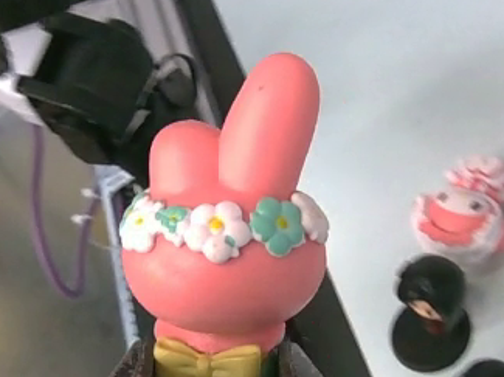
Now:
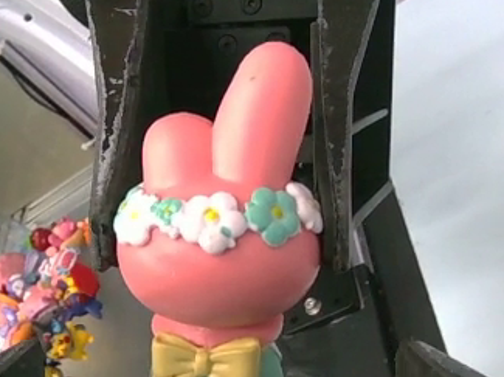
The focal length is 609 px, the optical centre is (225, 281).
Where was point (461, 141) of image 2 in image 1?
[317, 46]
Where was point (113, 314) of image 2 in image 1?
out of view
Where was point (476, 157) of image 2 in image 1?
[333, 60]
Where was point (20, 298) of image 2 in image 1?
out of view
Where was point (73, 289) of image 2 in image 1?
out of view
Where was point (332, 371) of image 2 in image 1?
hidden
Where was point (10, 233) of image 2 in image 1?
out of view
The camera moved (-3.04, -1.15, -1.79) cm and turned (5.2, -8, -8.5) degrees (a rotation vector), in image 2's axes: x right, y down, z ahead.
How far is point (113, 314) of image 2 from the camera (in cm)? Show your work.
Match in image 1: out of view, so can't triangulate
Estimated depth: about 67.2 cm
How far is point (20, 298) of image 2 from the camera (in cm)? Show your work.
Match in image 1: out of view, so can't triangulate
Estimated depth: about 74.4 cm
